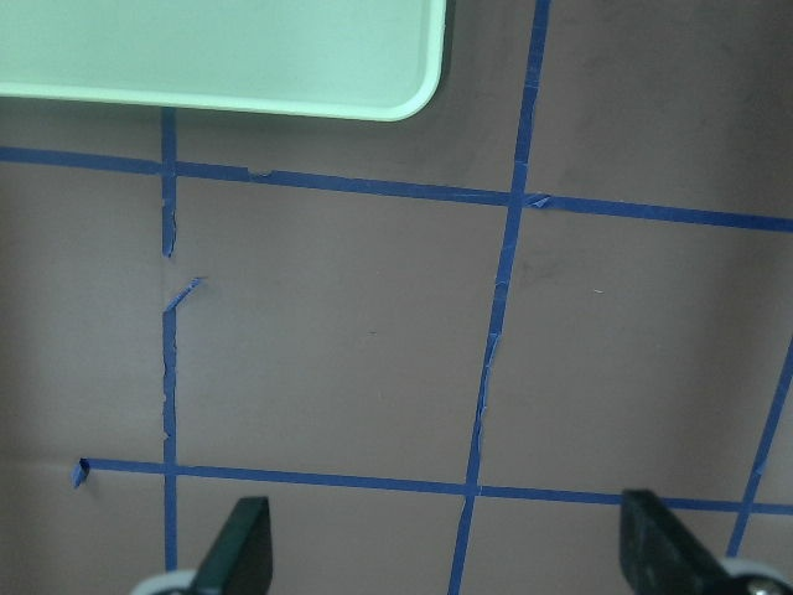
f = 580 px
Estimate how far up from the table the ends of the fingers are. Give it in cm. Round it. 27 cm
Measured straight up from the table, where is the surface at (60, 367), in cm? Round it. 0 cm
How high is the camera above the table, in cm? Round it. 41 cm
